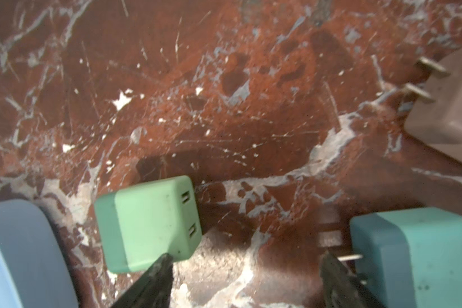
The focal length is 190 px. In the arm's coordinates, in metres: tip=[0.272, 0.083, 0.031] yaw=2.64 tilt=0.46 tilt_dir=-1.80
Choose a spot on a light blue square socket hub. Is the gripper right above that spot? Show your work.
Light blue square socket hub: at (422, 263)
Where the gripper would land: (247, 239)
Gap right in the picture ≈ 0.080 m
Gap up in the picture ≈ 0.006 m, ignoring height (the point only appears below the landing spot because of the viewpoint)
Picture right, in the arm's axes = (cos(yaw), sin(yaw)) = (cos(2.64), sin(2.64)) = (-0.877, 0.481)
Picture up, in the arm's axes = (-sin(yaw), cos(yaw)) = (-0.481, -0.877)
Move = gap right × picture right + gap up × picture up = 0.080 × (-0.877, 0.481) + 0.006 × (-0.481, -0.877) = (-0.073, 0.033) m
Goal = tip + move = (0.272, 0.083) + (-0.073, 0.033) = (0.199, 0.116) m
Distance to move = √((-0.073)² + 0.033²) = 0.080 m
Lined up (within 0.02 m)? 0.080 ≥ 0.02, so no
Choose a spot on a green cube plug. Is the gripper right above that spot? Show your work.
Green cube plug: at (147, 217)
Where the gripper would land: (247, 239)
Gap right in the picture ≈ -0.050 m
Gap up in the picture ≈ 0.020 m
Picture right, in the arm's axes = (cos(yaw), sin(yaw)) = (cos(2.64), sin(2.64)) = (-0.877, 0.481)
Picture up, in the arm's axes = (-sin(yaw), cos(yaw)) = (-0.481, -0.877)
Move = gap right × picture right + gap up × picture up = -0.050 × (-0.877, 0.481) + 0.020 × (-0.481, -0.877) = (0.034, -0.042) m
Goal = tip + move = (0.272, 0.083) + (0.034, -0.042) = (0.306, 0.041) m
Distance to move = √(0.034² + (-0.042)²) = 0.054 m
Lined up (within 0.02 m)? 0.054 ≥ 0.02, so no
